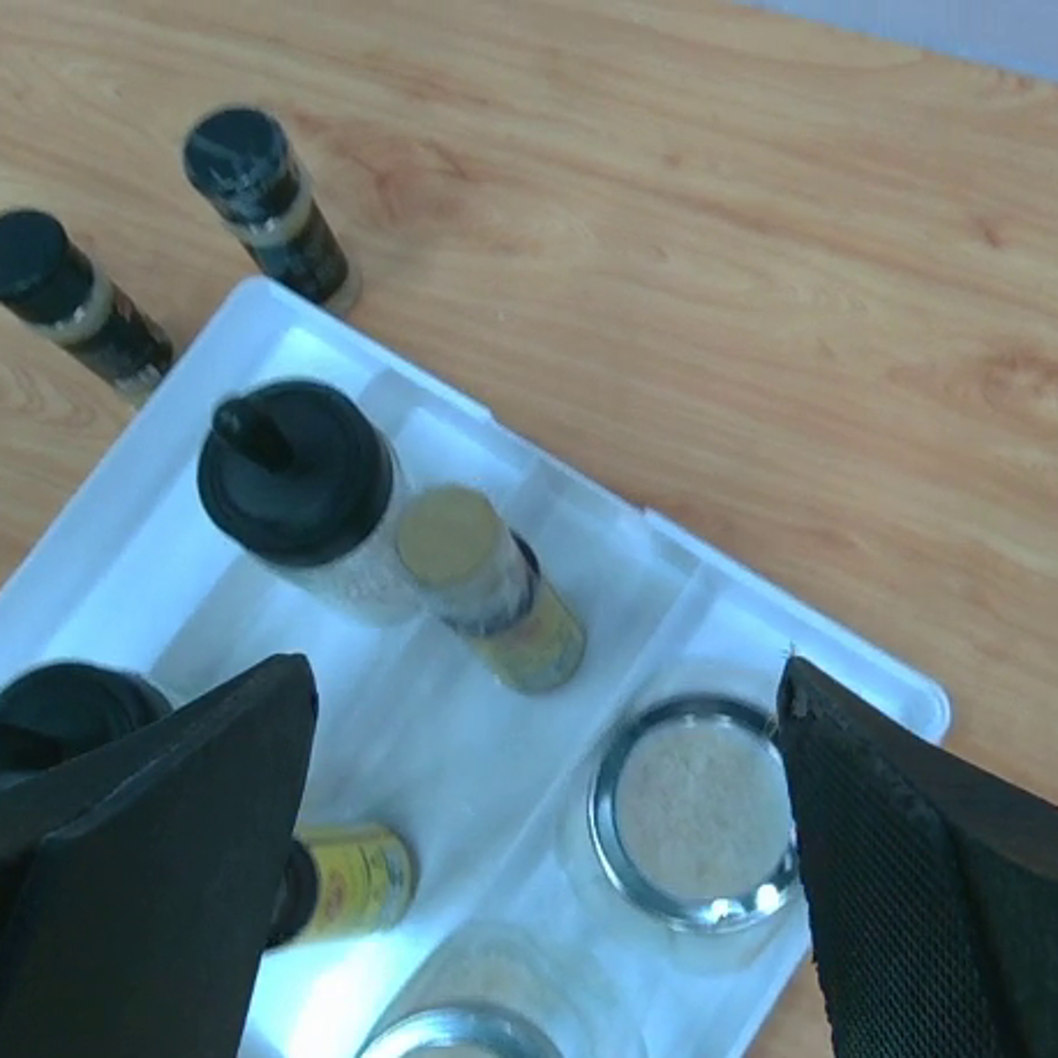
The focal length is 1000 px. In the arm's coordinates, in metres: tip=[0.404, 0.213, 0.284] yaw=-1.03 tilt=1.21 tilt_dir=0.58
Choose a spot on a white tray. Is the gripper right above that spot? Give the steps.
White tray: pixel (444, 756)
Spot straight below the gripper: (615, 789)
Gap right in the image ≈ -0.078 m
Gap up in the image ≈ 0.025 m
Image right, in the arm's axes = (cos(yaw), sin(yaw)) = (cos(-1.03), sin(-1.03)) = (0.515, -0.857)
Image up, in the arm's axes = (-sin(yaw), cos(yaw)) = (0.857, 0.515)
Move = gap right × image right + gap up × image up = -0.078 × (0.515, -0.857) + 0.025 × (0.857, 0.515) = (-0.019, 0.080) m
Target = tip + move = (0.404, 0.213) + (-0.019, 0.080) = (0.385, 0.293) m
Distance to move = √((-0.019)² + 0.080²) = 0.082 m
Lined up (within 0.02 m)? 0.082 ≥ 0.02, so no
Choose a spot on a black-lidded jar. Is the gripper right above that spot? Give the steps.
Black-lidded jar: pixel (31, 271)
Spot straight below the gripper: (615, 789)
Gap right in the image ≈ -0.221 m
Gap up in the image ≈ 0.193 m
Image right, in the arm's axes = (cos(yaw), sin(yaw)) = (cos(-1.03), sin(-1.03)) = (0.515, -0.857)
Image up, in the arm's axes = (-sin(yaw), cos(yaw)) = (0.857, 0.515)
Move = gap right × image right + gap up × image up = -0.221 × (0.515, -0.857) + 0.193 × (0.857, 0.515) = (0.052, 0.289) m
Target = tip + move = (0.404, 0.213) + (0.052, 0.289) = (0.456, 0.502) m
Distance to move = √(0.052² + 0.289²) = 0.294 m
Lined up (within 0.02 m)? 0.294 ≥ 0.02, so no
